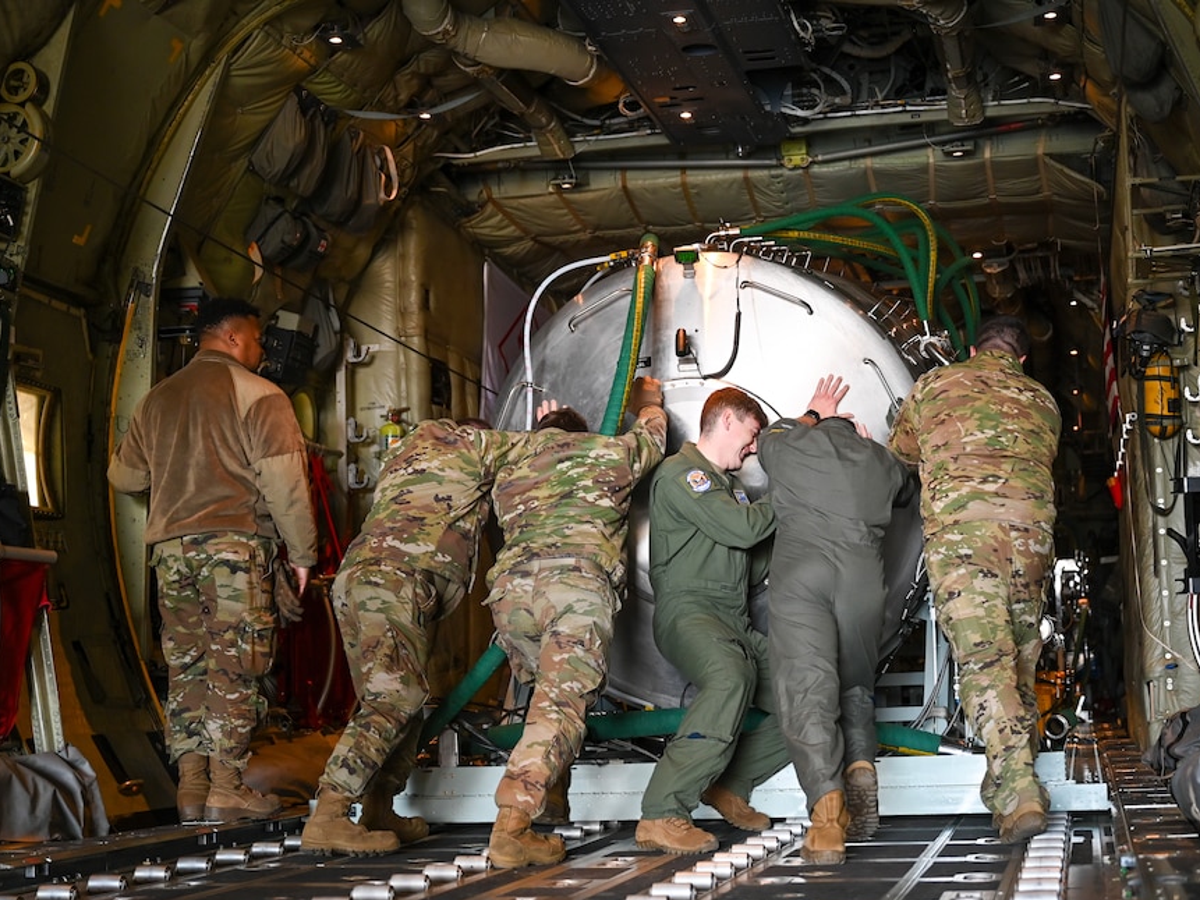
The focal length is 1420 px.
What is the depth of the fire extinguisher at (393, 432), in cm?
743.4
